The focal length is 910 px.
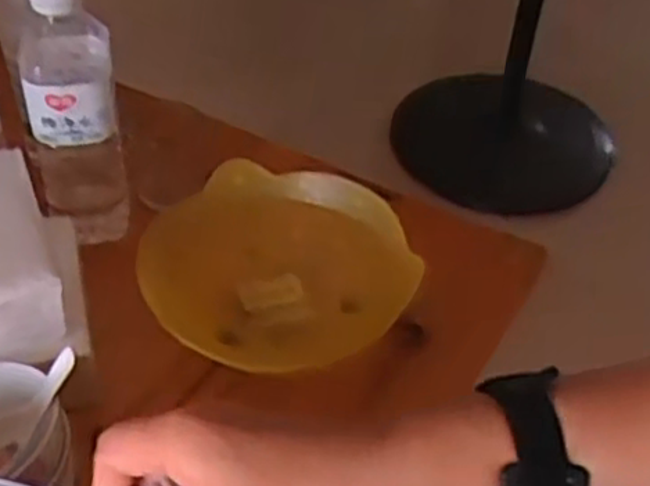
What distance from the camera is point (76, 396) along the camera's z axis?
576 mm

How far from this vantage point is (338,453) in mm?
369

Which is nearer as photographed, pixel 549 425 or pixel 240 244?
pixel 549 425

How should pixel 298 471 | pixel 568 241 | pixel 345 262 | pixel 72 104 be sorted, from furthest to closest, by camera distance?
pixel 568 241, pixel 345 262, pixel 72 104, pixel 298 471

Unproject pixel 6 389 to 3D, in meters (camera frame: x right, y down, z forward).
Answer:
(-0.187, 0.086, 0.524)

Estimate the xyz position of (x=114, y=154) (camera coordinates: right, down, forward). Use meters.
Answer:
(-0.159, -0.067, 0.682)

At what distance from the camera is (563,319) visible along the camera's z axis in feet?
6.56

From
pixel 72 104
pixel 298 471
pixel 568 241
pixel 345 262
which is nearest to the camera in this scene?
pixel 298 471

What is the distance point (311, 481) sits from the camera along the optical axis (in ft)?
1.20

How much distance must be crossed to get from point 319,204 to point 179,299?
13.9 centimetres

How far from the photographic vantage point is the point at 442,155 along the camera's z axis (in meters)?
1.72

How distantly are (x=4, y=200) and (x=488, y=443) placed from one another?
1.140 ft

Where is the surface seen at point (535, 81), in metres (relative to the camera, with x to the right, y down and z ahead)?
(0.365, -0.281, 1.610)

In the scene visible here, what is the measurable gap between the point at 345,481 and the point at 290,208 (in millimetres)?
334

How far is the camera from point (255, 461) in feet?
1.21

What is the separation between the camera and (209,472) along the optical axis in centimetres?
36.9

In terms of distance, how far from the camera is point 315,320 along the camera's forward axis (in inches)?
24.97

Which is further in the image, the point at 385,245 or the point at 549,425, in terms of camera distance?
the point at 385,245

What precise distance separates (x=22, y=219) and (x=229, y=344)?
156 millimetres

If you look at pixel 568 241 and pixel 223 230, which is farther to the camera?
pixel 568 241

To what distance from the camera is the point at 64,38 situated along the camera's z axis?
2.021ft

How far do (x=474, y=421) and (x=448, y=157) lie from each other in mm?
1373

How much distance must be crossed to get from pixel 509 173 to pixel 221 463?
149.9 cm
